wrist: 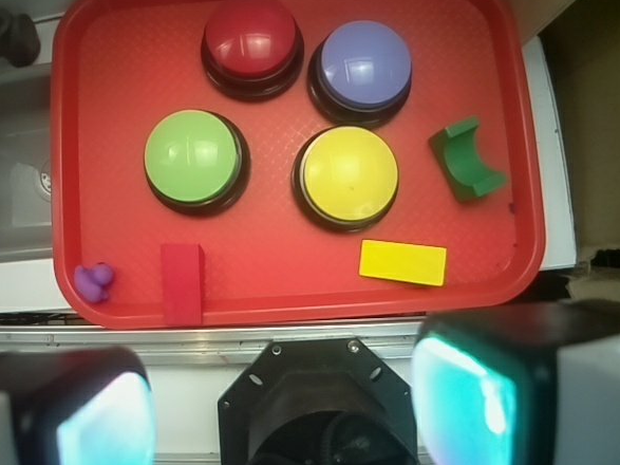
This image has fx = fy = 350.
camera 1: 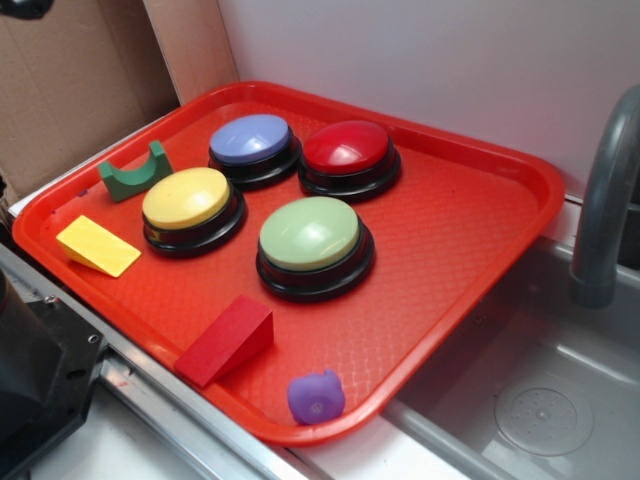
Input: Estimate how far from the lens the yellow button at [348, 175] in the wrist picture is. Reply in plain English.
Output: Measured from the camera, the yellow button at [348, 175] in the wrist picture is 268 mm away.
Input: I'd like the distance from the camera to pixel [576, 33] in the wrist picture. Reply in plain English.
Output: The picture puts pixel [576, 33] in the wrist picture at a depth of 307 mm.
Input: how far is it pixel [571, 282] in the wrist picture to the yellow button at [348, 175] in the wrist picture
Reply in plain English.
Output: The vector from pixel [571, 282] in the wrist picture to the yellow button at [348, 175] in the wrist picture has a length of 227 mm.
